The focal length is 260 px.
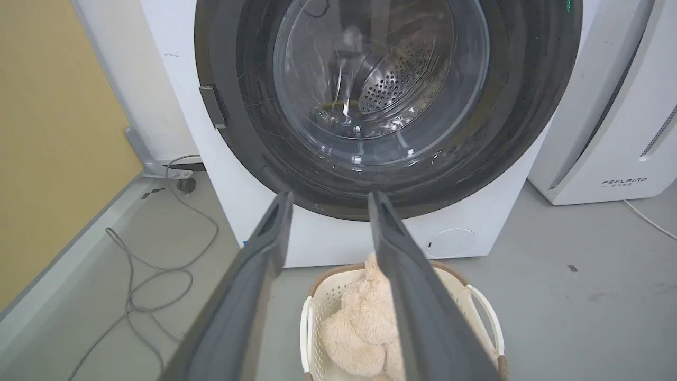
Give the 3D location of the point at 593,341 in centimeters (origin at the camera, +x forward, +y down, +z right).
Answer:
(49.2, 32.2, 53.2)

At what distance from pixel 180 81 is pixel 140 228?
73.0 centimetres

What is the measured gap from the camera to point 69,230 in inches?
28.55

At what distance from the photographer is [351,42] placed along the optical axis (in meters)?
0.382

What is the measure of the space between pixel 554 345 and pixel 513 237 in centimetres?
28.9

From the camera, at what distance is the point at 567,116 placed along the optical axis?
696 mm

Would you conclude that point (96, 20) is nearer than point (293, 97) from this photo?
No

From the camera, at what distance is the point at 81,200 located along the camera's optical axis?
0.761m

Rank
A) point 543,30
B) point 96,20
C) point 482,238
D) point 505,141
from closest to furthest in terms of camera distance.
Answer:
point 543,30 < point 505,141 < point 482,238 < point 96,20

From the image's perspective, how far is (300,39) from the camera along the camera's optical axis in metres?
0.368

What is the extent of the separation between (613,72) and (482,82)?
47.5 cm

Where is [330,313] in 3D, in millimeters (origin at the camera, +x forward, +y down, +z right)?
(490, 246, -8)

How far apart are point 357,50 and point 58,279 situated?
0.985m

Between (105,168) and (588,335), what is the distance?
4.558ft

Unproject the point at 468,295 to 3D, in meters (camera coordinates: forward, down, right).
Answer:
(0.447, 0.195, 0.234)

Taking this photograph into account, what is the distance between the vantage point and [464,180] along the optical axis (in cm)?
43.0

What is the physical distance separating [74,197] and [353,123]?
2.851ft

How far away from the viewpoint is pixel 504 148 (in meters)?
0.389

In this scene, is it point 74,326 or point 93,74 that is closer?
point 74,326

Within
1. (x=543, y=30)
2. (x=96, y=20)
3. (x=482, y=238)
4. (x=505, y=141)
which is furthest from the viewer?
(x=96, y=20)

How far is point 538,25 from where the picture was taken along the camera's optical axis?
295mm

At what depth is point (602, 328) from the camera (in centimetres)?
50.7
